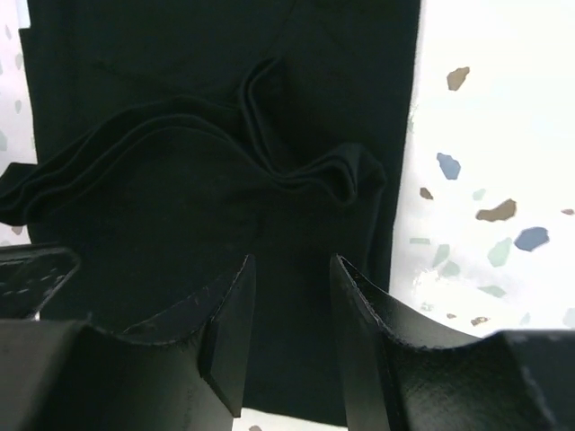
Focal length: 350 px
Q: Along the viewing direction, how far away is the surface at <429, 189> in centimetres?
A: 18.6
Q: Is the camera more than 30 centimeters away from the surface at <431, 48>? Answer yes or no.
A: no
Q: What's the distance to the surface at <265, 362> from the camera position in centimetres?
A: 22.2
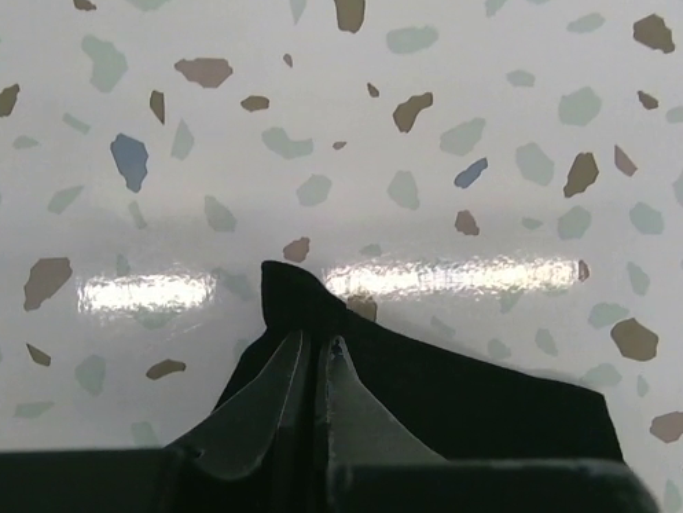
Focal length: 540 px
Q: Along the viewing direction, how far away is the surface at <282, 189> in centimetres?
A: 20.3
Q: Is the camera more than 16 centimeters away from the surface at <672, 149>? Answer yes or no.
A: yes
Q: What's the distance to the surface at <342, 36> from the camera position in centimetres?
A: 20.8
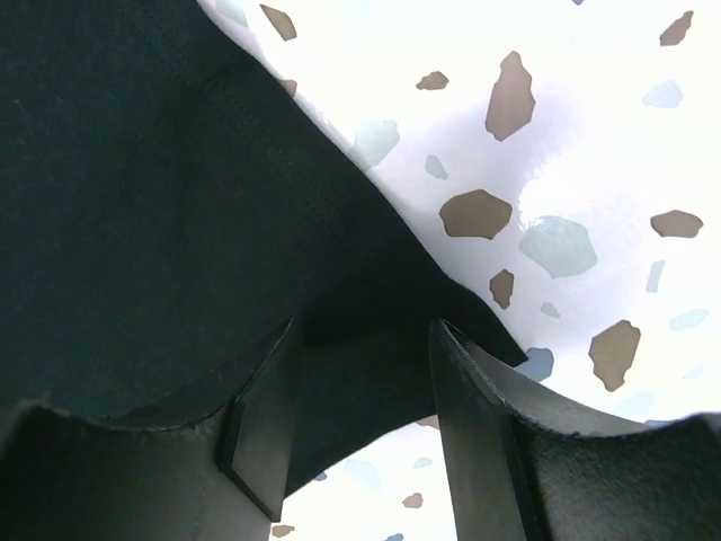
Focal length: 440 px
Q: Along the viewing direction, how far away is the surface at <611, 27> in centimetres?
A: 11.4
Q: Is the camera more than 40 centimeters away from the surface at <450, 521>? Answer yes or no.
A: no
Q: What's the distance to the surface at <238, 437> from the camera position in centimetres?
A: 7.8
